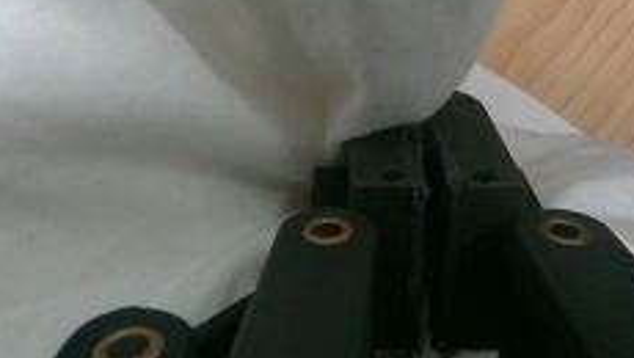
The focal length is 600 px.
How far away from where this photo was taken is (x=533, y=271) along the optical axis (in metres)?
0.067

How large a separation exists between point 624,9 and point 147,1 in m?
0.204

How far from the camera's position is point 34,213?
0.126m

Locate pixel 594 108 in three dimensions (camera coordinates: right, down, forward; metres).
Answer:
(0.098, -0.025, 0.204)

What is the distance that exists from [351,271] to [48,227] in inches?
3.27

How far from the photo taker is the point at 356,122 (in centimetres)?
10.1

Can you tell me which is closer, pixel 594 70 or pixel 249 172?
pixel 249 172

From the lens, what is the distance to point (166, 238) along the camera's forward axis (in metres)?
0.128

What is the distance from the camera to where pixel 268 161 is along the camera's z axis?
12.5 centimetres

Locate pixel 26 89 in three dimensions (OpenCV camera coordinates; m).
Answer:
(-0.056, -0.017, 0.117)

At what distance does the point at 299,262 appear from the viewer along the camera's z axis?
2.73 inches

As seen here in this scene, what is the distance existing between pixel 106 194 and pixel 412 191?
0.243 ft

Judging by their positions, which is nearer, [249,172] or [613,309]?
[613,309]

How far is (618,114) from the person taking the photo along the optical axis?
0.669 ft

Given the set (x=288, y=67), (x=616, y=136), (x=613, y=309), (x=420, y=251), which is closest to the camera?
(x=613, y=309)

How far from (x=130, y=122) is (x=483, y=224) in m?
0.075

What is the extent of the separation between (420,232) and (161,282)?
6.2 centimetres

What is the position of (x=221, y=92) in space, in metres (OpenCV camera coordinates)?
(-0.019, -0.018, 0.121)

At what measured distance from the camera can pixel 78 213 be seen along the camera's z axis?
0.127m

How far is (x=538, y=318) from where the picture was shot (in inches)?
2.53

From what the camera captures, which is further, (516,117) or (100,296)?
(516,117)

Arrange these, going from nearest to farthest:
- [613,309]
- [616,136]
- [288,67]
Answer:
[613,309], [288,67], [616,136]

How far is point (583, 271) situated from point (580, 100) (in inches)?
6.27
